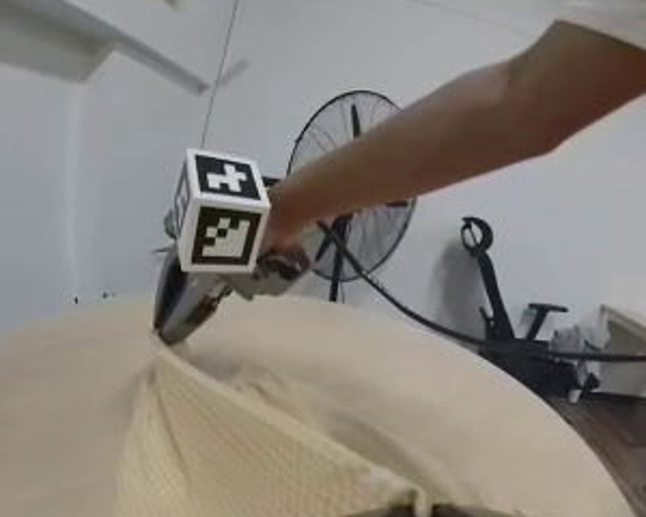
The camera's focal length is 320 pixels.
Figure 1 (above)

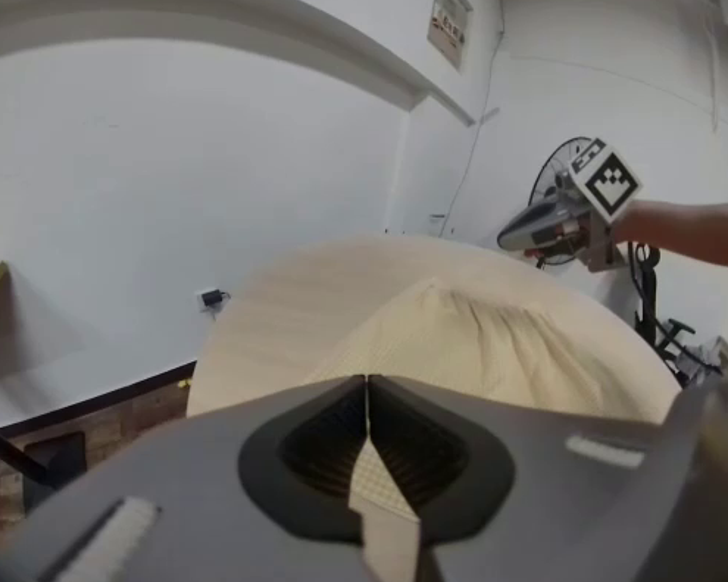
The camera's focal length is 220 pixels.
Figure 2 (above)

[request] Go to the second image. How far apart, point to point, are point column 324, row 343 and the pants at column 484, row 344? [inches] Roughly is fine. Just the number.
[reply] 9
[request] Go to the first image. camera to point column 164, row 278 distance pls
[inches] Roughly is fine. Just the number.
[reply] 14
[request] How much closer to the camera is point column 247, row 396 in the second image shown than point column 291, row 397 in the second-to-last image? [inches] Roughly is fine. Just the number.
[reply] 6
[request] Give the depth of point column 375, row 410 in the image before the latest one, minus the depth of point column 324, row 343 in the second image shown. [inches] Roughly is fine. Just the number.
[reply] 4
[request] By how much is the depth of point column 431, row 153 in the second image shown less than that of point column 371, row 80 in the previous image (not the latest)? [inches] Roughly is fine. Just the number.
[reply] 15
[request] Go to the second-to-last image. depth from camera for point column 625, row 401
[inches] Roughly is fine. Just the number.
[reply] 64
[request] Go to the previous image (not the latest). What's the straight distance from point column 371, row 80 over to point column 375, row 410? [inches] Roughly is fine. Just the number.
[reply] 64
